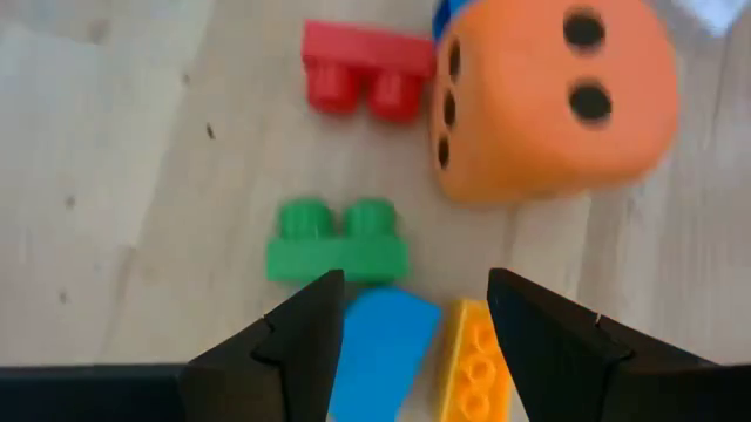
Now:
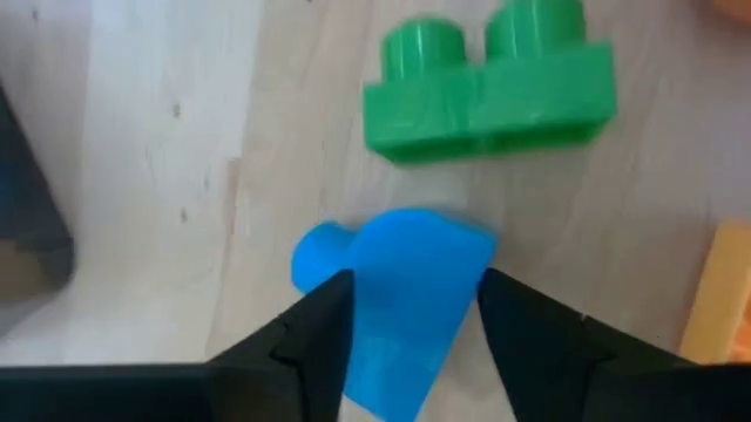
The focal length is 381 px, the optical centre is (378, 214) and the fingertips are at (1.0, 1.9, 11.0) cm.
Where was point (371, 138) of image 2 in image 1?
[270, 272]
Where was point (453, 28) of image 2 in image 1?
[324, 208]
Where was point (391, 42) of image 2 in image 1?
[286, 214]
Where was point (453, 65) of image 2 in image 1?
[324, 235]
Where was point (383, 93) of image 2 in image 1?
[279, 246]
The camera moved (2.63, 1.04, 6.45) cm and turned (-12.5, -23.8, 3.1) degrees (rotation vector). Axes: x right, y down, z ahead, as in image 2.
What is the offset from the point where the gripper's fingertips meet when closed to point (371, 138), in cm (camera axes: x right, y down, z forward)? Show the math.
In image 1: (270, 272)
Lens distortion: small
Corrected for the turn = (270, 272) rotated by (12.5, 23.8, -3.1) degrees = (433, 188)
Shift in x = 433 − 371 = 62 px
Pixels from centre = 433 − 378 = 55 px
Depth = (focal length × move right − pixels from centre × move ahead) ÷ shift = (381 × 2.63 − 55 × 6.45) ÷ 62 = (1002.03 − 354.75) ÷ 62 = 647.28 ÷ 62 = 10.4 cm
Right of the camera = (x − centre x) × depth ÷ focal length = (371 − 378) × 10.4 ÷ 381 = -0.2 cm
Down from the camera = (y − centre y) × depth ÷ focal length = (138 − 214) × 10.4 ÷ 381 = -2.1 cm
From the fingertips = (right, down, depth) − fingertips = (-0.2, -2.1, 10.4) − (1.0, 1.9, 11.0) = (-1.2, -4.0, -0.6) cm
Would closing now pinch that exact spot? no
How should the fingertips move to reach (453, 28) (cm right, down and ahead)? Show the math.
In image 1: (324, 208)
Lens distortion: small
Corrected for the turn = (324, 208) rotated by (12.5, 23.8, -3.1) degrees = (484, 119)
Shift in y = 119 − 28 = 91 px
Pixels from centre = 119 − 214 = -95 px
Depth = (focal length × move down − pixels from centre × move ahead) ÷ shift = (381 × 1.04 − (-95) × 6.45) ÷ 91 = (396.24 − (-612.75)) ÷ 91 = 1008.99 ÷ 91 = 11.1 cm
Right of the camera = (x − centre x) × depth ÷ focal length = (453 − 378) × 11.1 ÷ 381 = 2.2 cm
Down from the camera = (y − centre y) × depth ÷ focal length = (28 − 214) × 11.1 ÷ 381 = -5.4 cm
From the fingertips = (right, down, depth) − fingertips = (2.2, -5.4, 11.1) − (1.0, 1.9, 11.0) = (1.2, -7.3, 0.1) cm
Would closing now pinch that exact spot? no
